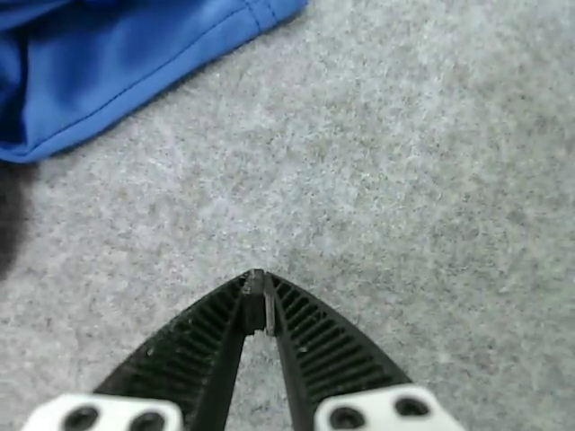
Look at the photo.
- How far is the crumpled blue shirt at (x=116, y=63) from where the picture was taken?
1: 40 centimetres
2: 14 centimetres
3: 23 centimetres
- 2
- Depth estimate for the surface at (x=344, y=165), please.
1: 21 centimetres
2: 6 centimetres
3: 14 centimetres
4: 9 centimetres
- 3
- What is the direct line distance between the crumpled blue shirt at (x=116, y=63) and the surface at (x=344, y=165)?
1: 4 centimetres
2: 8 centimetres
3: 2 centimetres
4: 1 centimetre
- 2
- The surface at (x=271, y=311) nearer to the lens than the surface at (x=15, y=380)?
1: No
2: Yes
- 2
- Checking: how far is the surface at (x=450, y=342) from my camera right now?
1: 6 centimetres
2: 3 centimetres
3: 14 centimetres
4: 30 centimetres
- 3
